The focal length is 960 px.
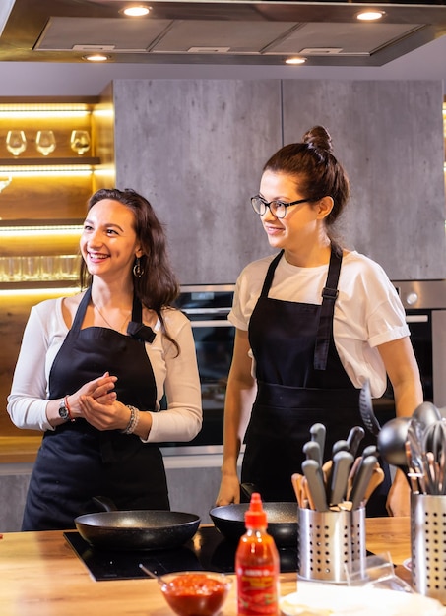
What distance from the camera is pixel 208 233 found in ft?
13.5

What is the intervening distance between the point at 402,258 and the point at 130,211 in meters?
1.88

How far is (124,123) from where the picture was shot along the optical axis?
4.03 meters

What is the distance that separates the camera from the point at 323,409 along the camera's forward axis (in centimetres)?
254

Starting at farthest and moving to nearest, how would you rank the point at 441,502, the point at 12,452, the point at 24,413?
the point at 12,452 > the point at 24,413 > the point at 441,502

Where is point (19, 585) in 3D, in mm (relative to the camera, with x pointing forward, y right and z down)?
(1699, -361, 491)

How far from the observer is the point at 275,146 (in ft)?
13.6

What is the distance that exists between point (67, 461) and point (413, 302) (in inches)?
84.2

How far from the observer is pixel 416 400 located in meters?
2.41

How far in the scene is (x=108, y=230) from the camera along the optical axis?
2.62 metres

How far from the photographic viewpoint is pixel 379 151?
4223 mm

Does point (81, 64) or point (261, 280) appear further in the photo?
point (81, 64)

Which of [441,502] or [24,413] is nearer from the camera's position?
[441,502]

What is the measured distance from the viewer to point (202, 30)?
1884 millimetres

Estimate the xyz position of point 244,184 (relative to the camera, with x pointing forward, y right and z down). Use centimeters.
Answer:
(412, 9, -53)

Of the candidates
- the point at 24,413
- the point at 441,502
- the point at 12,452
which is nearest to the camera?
the point at 441,502

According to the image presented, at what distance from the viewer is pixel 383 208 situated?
4.23 m

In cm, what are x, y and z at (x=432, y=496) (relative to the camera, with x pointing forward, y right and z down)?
(157, 34, 31)

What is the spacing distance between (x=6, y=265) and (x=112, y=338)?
6.27ft

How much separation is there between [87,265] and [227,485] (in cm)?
71

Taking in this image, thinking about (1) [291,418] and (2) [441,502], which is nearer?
(2) [441,502]

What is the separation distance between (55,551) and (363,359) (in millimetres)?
982

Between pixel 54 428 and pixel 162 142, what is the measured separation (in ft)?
6.06
